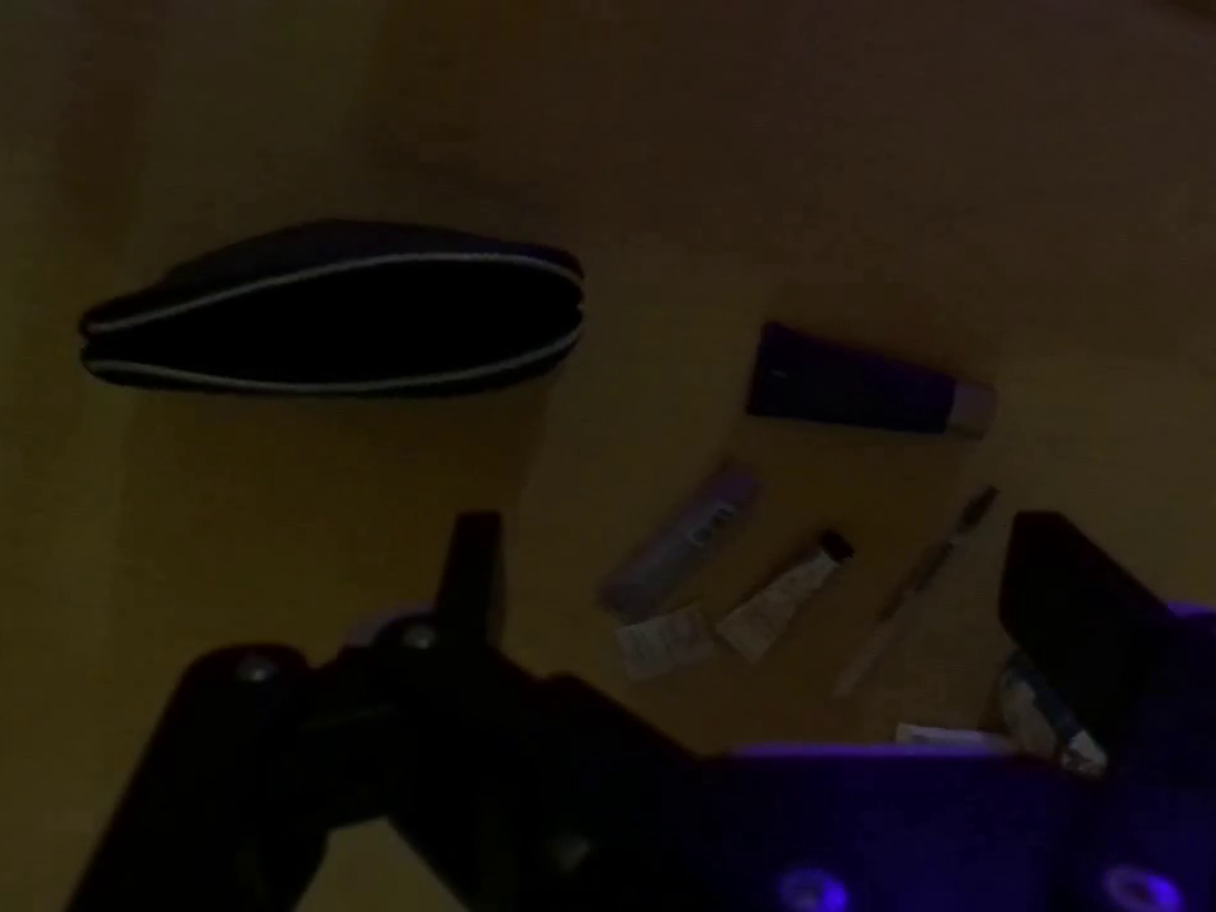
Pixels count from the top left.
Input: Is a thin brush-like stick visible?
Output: Yes.
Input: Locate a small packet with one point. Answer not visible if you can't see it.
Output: 663,642
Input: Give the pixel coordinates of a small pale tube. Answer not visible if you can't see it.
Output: 775,602
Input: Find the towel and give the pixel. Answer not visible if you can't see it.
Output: not visible
